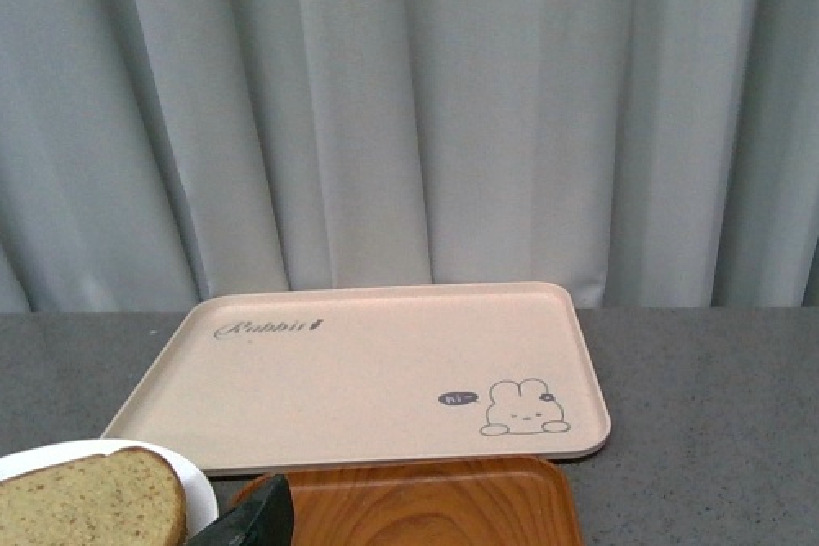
Sideways distance, fingertips to the plate at (201, 504)? left: 186 mm
Sideways distance, fingertips to the slice at (62, 533)? left: 227 mm
Identify whether the end effector should move up or down in the wrist image to point at the slice at (62, 533). down
Project the fingertip-to-plate at (201, 504) vector onto the approach axis: how long is it? 214 mm
